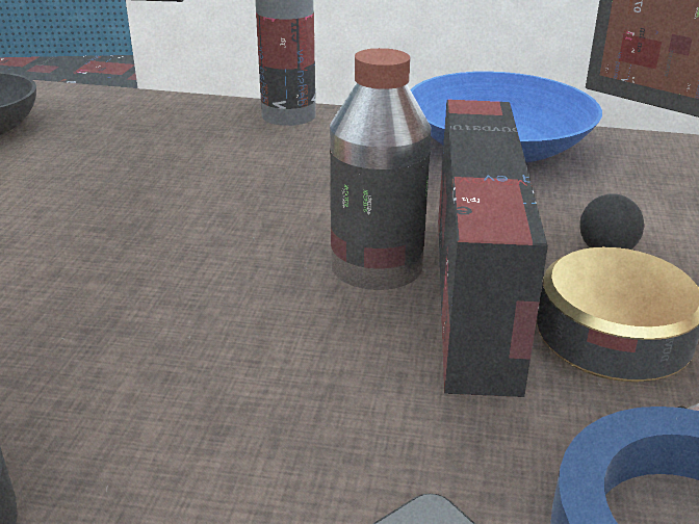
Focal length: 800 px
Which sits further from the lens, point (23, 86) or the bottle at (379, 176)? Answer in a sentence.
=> My answer is point (23, 86).
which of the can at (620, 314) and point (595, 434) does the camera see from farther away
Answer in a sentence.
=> The can at (620, 314) is further.
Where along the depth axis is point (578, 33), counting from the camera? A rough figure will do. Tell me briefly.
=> Around 1.00 meters.
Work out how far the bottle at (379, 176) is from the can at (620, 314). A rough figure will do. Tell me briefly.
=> About 0.15 meters, straight-line.
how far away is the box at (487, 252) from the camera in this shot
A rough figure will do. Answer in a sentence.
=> Its depth is about 0.35 meters.
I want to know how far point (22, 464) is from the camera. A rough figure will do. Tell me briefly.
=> Around 0.36 meters.
